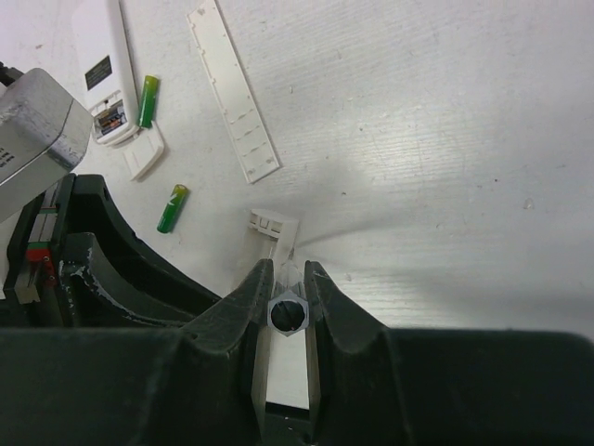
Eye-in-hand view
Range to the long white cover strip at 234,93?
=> roughly 27.0 cm
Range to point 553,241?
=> roughly 18.2 cm
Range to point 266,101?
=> roughly 25.8 cm
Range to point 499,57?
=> roughly 18.9 cm
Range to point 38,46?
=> roughly 39.2 cm
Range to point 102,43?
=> roughly 31.5 cm
